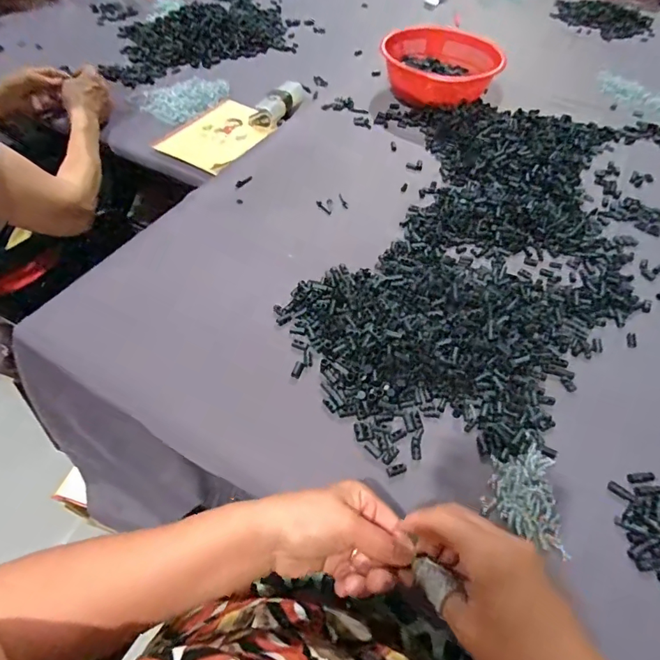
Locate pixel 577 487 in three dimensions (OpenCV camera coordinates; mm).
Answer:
(259, 165, 468)

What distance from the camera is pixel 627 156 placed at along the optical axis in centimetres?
84.6

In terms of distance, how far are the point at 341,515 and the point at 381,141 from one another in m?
0.692

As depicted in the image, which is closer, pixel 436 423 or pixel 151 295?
pixel 436 423

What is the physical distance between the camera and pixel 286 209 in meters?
0.678

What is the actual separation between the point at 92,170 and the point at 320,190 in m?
0.369

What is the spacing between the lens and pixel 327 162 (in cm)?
76.7

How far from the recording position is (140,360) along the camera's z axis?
55.6 centimetres

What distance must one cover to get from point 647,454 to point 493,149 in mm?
537

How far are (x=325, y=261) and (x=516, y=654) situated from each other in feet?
1.554

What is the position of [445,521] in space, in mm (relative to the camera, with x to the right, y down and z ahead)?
(76, 125, 293)

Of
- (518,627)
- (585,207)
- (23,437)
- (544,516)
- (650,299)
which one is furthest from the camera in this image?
(23,437)

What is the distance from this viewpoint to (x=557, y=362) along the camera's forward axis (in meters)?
0.529

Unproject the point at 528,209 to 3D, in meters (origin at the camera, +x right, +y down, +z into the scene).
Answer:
(0.305, -0.185, 0.685)

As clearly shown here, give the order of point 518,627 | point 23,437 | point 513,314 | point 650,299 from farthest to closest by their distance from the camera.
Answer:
point 23,437
point 650,299
point 513,314
point 518,627

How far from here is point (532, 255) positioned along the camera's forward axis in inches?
25.64

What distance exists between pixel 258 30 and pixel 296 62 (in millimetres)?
179

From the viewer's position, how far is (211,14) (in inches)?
43.30

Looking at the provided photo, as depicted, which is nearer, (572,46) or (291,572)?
(291,572)

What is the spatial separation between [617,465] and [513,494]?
0.431ft

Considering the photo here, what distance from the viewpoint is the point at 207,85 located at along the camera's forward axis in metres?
0.940

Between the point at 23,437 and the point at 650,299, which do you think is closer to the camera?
the point at 650,299

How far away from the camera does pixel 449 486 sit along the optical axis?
433mm
